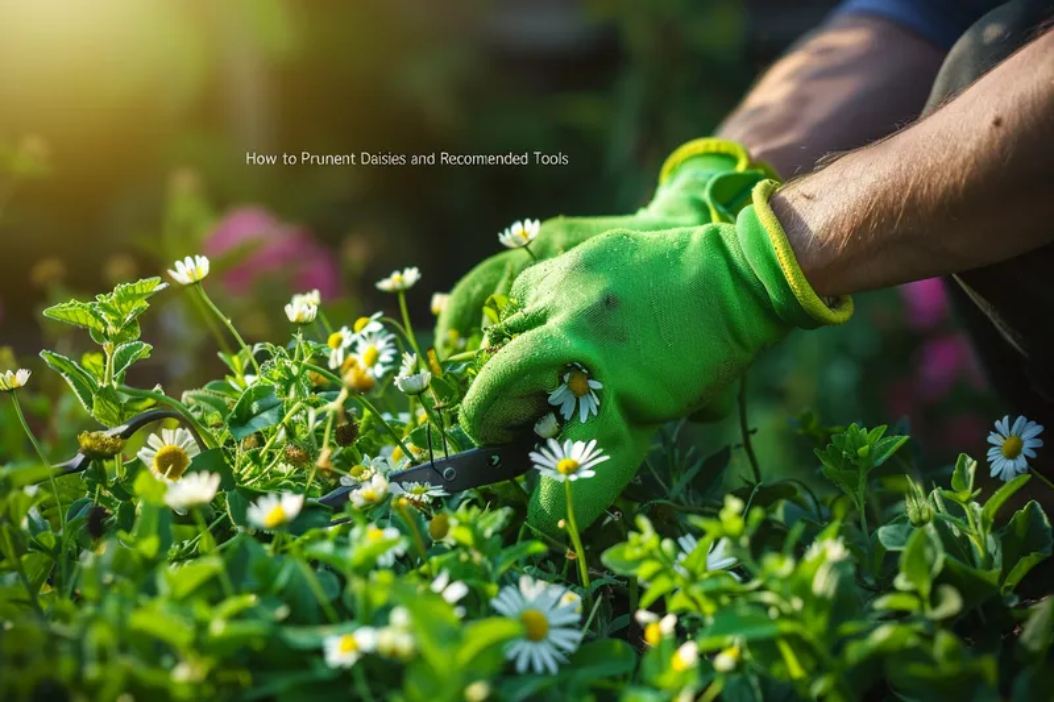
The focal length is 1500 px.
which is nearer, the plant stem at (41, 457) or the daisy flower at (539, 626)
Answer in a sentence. Pretty sure it's the daisy flower.
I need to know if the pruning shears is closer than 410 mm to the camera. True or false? False
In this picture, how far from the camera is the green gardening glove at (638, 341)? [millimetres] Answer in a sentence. It's roughly 603 mm from the lens.
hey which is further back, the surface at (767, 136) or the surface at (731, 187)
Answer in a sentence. The surface at (767, 136) lies farther out.
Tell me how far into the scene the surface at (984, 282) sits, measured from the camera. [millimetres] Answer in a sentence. I'd say 651 mm.
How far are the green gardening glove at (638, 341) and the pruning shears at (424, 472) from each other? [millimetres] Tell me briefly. Looks like 102 mm.
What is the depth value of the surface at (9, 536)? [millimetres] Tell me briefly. Around 503 mm.
